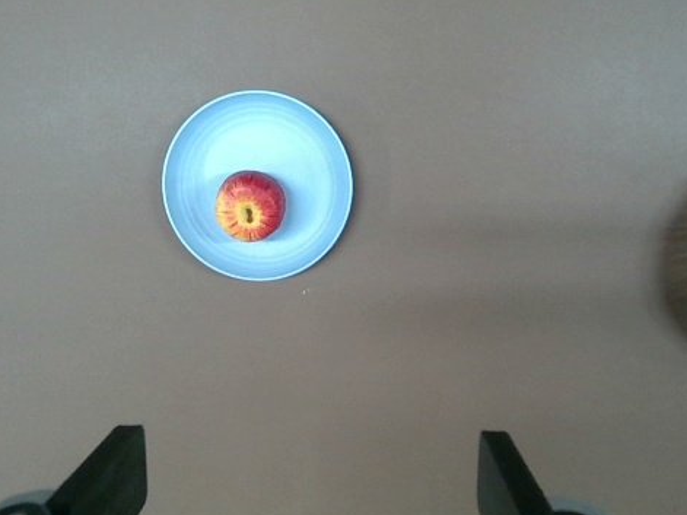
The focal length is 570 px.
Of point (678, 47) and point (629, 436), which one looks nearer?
point (678, 47)

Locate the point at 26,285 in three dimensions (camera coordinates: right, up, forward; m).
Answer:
(-0.355, -0.031, 0.633)

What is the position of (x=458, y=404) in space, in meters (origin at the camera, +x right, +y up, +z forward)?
(0.134, -0.172, 0.660)

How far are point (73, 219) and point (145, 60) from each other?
0.190 metres

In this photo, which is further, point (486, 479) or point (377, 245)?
point (377, 245)

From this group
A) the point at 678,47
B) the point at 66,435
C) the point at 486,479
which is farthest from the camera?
the point at 66,435

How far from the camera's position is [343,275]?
63.2 centimetres

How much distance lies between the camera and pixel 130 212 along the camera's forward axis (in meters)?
0.619

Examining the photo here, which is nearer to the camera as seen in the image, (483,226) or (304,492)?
(483,226)

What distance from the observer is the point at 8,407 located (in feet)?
2.165

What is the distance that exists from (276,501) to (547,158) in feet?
1.665

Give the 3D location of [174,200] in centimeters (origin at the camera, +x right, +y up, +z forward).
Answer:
(-17.9, 6.0, 59.8)

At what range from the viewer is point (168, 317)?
64.1 centimetres

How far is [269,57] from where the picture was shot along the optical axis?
59.0cm

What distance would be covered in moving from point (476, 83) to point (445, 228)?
0.516ft

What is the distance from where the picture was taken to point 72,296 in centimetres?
63.6

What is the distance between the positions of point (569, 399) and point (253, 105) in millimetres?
489

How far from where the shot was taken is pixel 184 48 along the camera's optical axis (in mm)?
588

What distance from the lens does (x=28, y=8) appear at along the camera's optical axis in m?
0.580

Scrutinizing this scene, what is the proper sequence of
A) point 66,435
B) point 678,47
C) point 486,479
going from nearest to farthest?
point 486,479 → point 678,47 → point 66,435

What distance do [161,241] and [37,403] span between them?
0.807 ft

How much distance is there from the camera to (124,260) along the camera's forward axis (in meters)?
0.629

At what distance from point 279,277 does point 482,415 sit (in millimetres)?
288
